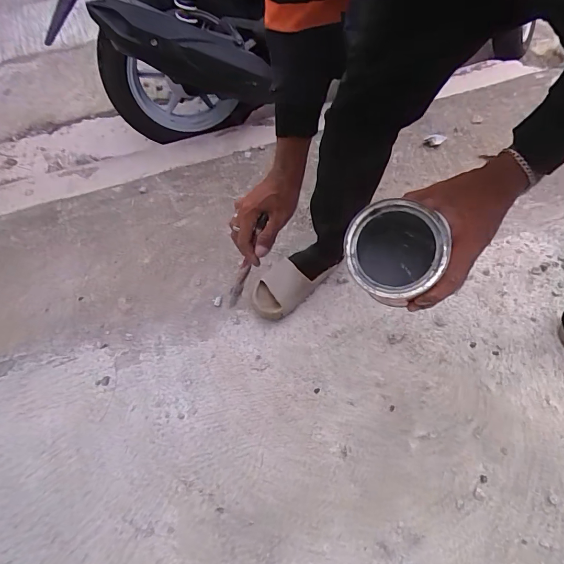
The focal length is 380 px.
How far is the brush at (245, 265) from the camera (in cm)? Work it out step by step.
Edges: (265, 213), (230, 308)
Real size across the line of sight ≈ 16.0 cm
Size in the image = sqrt((265 - 230)^2 + (308 - 213)^2) = 101 px
Depth = focal length * real size / size in the image = 380 * 16.0 / 101 = 60.2 cm
